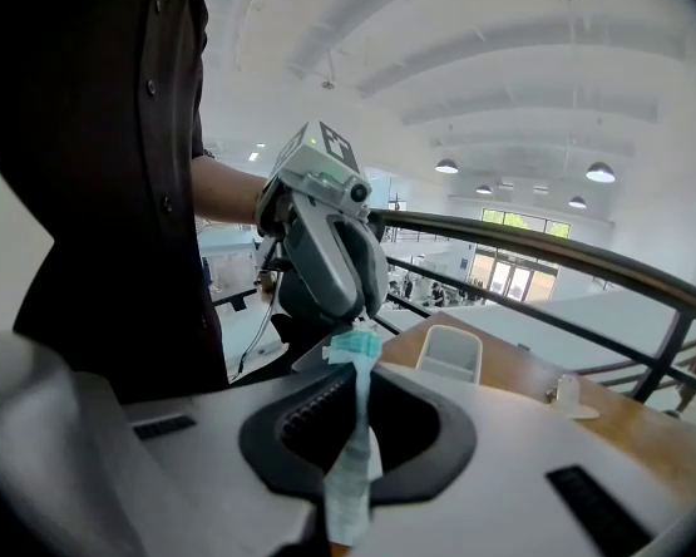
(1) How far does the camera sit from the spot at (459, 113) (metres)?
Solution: 2.868 metres
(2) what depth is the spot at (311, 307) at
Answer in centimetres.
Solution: 88.9 centimetres
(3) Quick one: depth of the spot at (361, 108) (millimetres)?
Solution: 3420 millimetres
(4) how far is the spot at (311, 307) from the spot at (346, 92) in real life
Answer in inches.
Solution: 184.3 inches
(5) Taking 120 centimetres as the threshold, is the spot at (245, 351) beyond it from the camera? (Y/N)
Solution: N
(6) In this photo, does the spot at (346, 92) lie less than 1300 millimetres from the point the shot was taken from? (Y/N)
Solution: N
